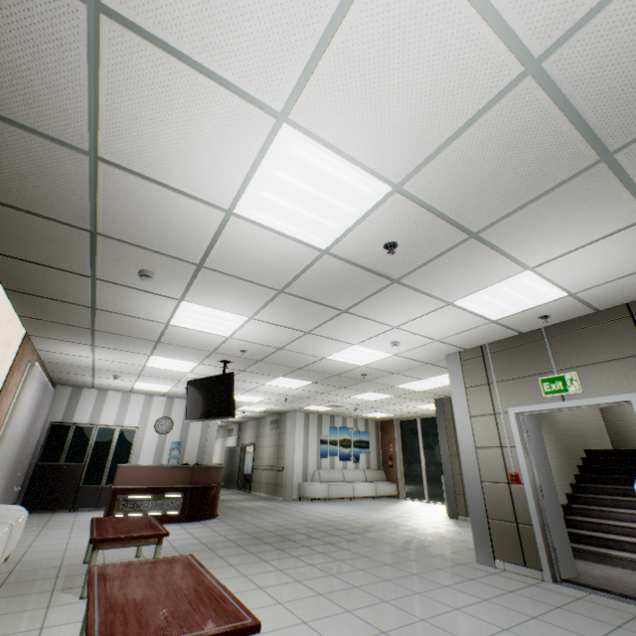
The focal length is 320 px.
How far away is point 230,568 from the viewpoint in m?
4.29

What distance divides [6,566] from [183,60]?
6.23 m

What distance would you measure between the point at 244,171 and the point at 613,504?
821cm

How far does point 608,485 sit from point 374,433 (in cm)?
995

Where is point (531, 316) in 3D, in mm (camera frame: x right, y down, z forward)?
(3040, -21, 4535)

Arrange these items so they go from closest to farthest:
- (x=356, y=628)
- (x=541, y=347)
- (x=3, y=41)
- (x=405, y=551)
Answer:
1. (x=3, y=41)
2. (x=356, y=628)
3. (x=541, y=347)
4. (x=405, y=551)

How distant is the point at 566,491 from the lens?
649cm

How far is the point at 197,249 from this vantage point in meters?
3.27

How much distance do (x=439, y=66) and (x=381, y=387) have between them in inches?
313

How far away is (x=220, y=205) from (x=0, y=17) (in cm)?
144

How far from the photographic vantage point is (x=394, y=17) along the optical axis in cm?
154

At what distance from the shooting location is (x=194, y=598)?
6.54 ft

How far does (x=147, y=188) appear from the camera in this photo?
2537 millimetres

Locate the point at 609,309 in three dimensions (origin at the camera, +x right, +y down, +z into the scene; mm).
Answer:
(3877, -112, 4227)

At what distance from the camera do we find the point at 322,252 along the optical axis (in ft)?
10.8

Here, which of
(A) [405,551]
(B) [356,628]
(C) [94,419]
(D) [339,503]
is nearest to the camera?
(B) [356,628]

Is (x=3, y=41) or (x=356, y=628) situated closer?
(x=3, y=41)

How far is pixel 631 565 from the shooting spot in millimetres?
4652

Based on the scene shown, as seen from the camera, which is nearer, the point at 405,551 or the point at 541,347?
the point at 541,347

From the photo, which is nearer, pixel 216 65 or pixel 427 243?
pixel 216 65

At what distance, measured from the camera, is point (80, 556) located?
4703 millimetres

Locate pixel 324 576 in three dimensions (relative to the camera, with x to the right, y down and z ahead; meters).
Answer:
(0.08, 3.32, 4.07)

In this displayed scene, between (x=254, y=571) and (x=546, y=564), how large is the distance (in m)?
3.79
